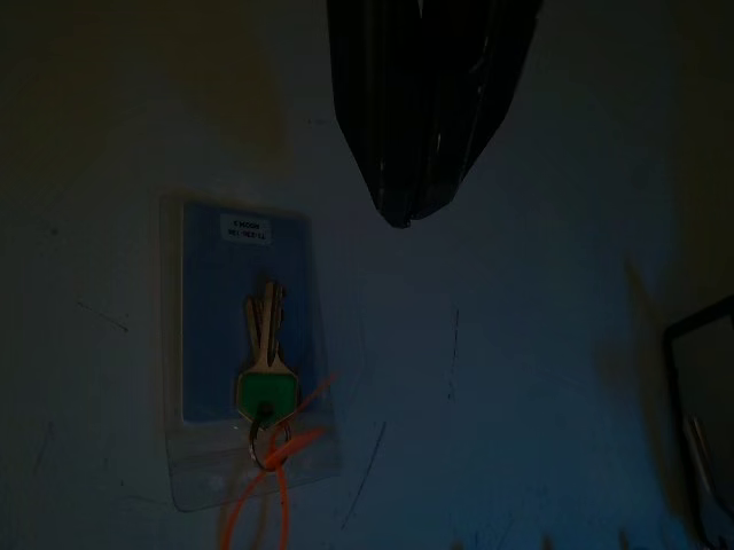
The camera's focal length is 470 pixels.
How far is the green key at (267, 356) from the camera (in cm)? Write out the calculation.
True size ≈ 5.3 cm
Edge pixels: (267, 284), (267, 427)
Apparent size = 427 − 284 = 143 px
Distance from the camera = focal length × true size ÷ apparent size = 470 × 5.3 ÷ 143 = 17.4 cm
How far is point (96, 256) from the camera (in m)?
0.162
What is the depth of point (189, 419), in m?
0.158
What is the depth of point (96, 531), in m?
0.137
